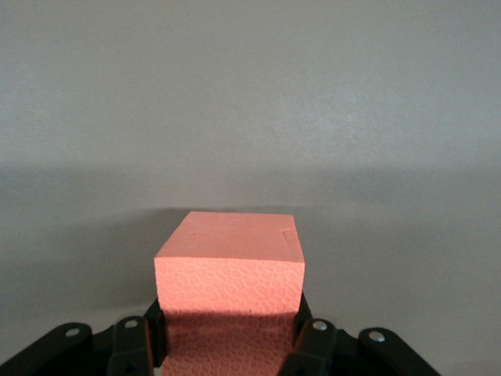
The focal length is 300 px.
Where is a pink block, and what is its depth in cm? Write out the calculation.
Location: (230, 268)
Edge pixels: (157, 293), (300, 293)
Apparent span = 300 - 157 = 143 px
True span ≈ 5.8 cm
Distance from the camera = focal length * true span / apparent span = 300 * 5.8 / 143 = 12.2 cm
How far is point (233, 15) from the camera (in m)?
0.217
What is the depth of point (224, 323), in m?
0.123
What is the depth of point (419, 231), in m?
0.273
